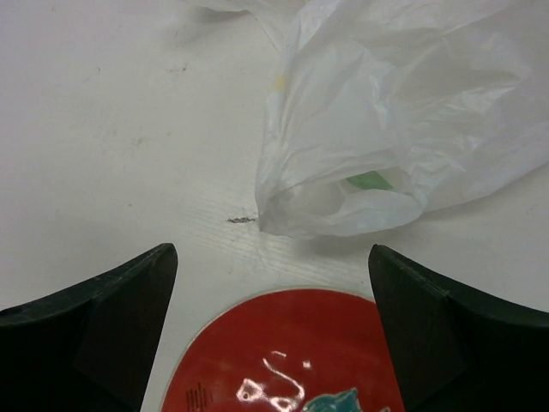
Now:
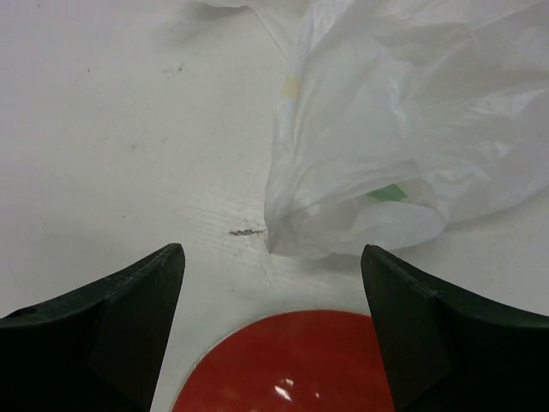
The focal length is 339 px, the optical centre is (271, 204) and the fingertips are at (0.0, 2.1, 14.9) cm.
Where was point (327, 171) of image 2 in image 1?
[313, 157]
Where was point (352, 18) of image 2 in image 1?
[337, 22]
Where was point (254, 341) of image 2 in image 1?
[248, 317]
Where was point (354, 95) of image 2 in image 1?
[339, 91]
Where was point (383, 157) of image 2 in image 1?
[363, 146]
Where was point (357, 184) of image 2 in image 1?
[338, 169]
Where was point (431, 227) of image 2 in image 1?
[409, 213]
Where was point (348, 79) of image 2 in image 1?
[333, 76]
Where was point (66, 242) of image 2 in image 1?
[75, 229]
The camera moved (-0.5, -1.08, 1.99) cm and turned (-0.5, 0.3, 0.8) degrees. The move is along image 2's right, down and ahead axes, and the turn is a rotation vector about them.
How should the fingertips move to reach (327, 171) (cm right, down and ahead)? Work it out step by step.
In image 1: (313, 157)
Lens distortion: small
Corrected for the turn = (313, 157) rotated by (0.5, -0.3, -0.8) degrees = (311, 153)
Disparity in y = 153 - 171 = -18 px
Pixels from centre = 153 - 204 = -51 px
Depth = (focal length × move down - pixels from centre × move ahead) / disparity = (339 × (-1.08) - (-51) × 1.99) / (-18) = (-366.12 - (-101.49)) / (-18) = -264.63 / (-18) = 14.7 cm
Right of the camera = (x - centre x) × depth / focal length = (327 - 271) × 14.7 / 339 = 2.4 cm
Down from the camera = (y - centre y) × depth / focal length = (171 - 204) × 14.7 / 339 = -1.4 cm
Offset = (right, down, depth) - fingertips = (2.4, -1.4, 14.7) - (0.0, 2.1, 14.9) = (2.4, -3.5, -0.2) cm
Between the fingers? no
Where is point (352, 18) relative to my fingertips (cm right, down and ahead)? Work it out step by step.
In image 1: (337, 22)
Lens distortion: small
Corrected for the turn = (337, 22) rotated by (0.5, -0.3, -0.8) degrees = (333, 17)
Disparity in x = 333 - 352 = -19 px
Pixels from centre = 333 - 271 = 62 px
Depth = (focal length × move right - pixels from centre × move ahead) / disparity = (339 × (-0.5) - 62 × 1.99) / (-19) = (-169.5 - 123.38) / (-19) = -292.88 / (-19) = 15.4 cm
Right of the camera ≈ 3.7 cm
Down from the camera ≈ -8.6 cm
Offset = (right, down, depth) - fingertips = (3.7, -8.6, 15.4) - (0.0, 2.1, 14.9) = (3.7, -10.7, 0.5) cm
Between the fingers? no
